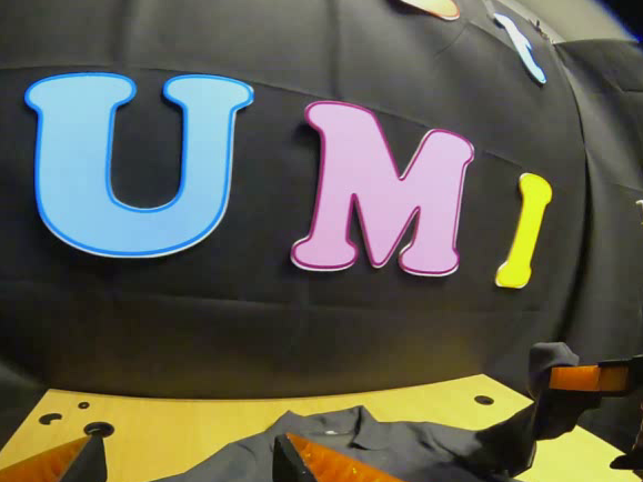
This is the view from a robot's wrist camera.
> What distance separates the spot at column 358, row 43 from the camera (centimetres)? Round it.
55 centimetres
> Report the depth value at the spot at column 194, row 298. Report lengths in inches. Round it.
20 inches
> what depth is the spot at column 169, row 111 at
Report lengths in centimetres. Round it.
44 centimetres
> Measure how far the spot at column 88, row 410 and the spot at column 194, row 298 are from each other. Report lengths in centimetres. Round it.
32 centimetres
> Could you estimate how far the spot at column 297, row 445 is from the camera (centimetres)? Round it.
13 centimetres
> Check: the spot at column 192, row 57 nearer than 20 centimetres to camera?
nope
